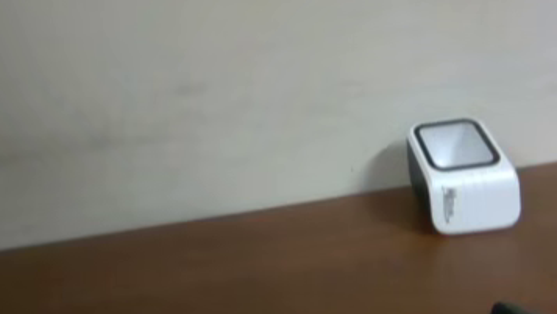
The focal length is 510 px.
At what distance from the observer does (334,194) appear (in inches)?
26.40

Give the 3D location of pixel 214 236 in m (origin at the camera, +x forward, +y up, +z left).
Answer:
(0.607, -0.096, 0.078)

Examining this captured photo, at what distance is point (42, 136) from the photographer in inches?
23.93

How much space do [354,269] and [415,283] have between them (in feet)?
0.198

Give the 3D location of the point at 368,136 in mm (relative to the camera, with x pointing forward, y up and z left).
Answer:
(649, 25, -112)

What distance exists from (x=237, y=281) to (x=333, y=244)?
11.5 cm

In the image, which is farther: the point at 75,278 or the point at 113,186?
the point at 113,186

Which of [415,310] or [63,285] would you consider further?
[63,285]

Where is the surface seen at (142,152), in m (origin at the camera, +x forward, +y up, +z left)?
(0.626, 0.006, 0.171)

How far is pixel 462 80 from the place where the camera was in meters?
0.637

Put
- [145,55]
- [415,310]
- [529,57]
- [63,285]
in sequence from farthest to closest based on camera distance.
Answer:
[529,57] → [145,55] → [63,285] → [415,310]

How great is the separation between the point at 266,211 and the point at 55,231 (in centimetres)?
28.0

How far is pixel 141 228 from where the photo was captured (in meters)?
0.650

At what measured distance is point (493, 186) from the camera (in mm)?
530

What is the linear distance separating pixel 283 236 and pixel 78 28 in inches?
13.32

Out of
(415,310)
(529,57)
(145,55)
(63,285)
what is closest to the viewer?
(415,310)

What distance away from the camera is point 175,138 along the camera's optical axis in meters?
0.625

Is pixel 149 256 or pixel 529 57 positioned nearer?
pixel 149 256

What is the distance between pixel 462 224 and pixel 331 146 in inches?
7.24

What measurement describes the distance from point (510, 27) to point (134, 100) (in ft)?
1.504

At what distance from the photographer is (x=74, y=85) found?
0.592 meters

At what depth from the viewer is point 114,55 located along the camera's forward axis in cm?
58.6

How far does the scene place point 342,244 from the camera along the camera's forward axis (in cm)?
55.7
